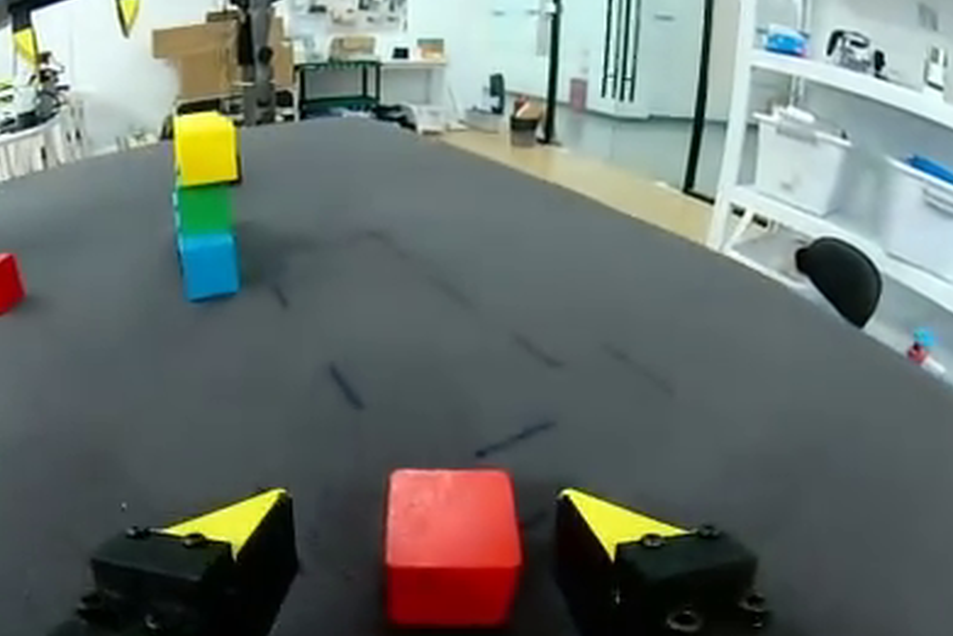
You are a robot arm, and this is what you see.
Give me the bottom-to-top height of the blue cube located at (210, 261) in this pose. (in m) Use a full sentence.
In this pose, the height of the blue cube located at (210, 261) is 0.030 m.
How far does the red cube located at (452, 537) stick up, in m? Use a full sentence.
In this pose, the height of the red cube located at (452, 537) is 0.031 m.
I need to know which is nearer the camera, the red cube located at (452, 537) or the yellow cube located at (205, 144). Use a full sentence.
The nearer to the camera, of the red cube located at (452, 537) and the yellow cube located at (205, 144), is the red cube.
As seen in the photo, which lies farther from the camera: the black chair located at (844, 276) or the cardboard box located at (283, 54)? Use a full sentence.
Of the pair the black chair located at (844, 276) and the cardboard box located at (283, 54), the one farther out is the cardboard box.
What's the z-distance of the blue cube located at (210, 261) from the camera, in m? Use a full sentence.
The blue cube located at (210, 261) is at a depth of 0.255 m.
